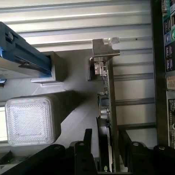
how far is the slatted metal table at pixel (69, 29) from the spot at (115, 103) in real life
[cm]
About 13.7 centimetres
how far is the gpu at pixel (111, 98) from the open computer case at pixel (159, 73) in real life
[cm]
About 10.6 centimetres
how far is the hard drive at pixel (0, 62) from the grey tray at pixel (77, 110) in real life
[cm]
About 12.9 centimetres
how far is the spot at (129, 59) from the spot at (174, 120) in real life
[cm]
About 11.2 centimetres
how far is the spot at (18, 103) from the spot at (25, 154) in real life
[cm]
About 17.8 centimetres
